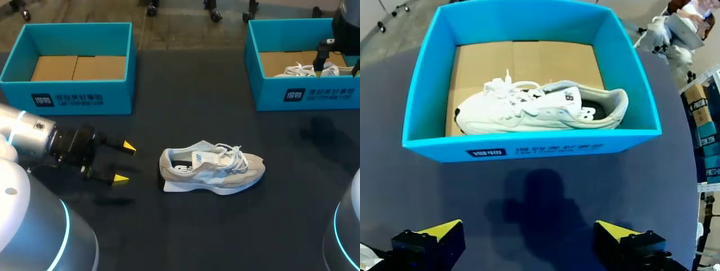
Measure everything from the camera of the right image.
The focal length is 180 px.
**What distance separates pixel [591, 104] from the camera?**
about 33.2 centimetres

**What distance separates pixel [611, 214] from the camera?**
about 33.0 centimetres

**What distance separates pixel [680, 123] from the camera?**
about 43.1 centimetres

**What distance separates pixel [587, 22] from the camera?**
about 36.1 centimetres

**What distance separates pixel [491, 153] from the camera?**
about 27.5 centimetres

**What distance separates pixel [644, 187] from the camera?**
about 35.7 centimetres

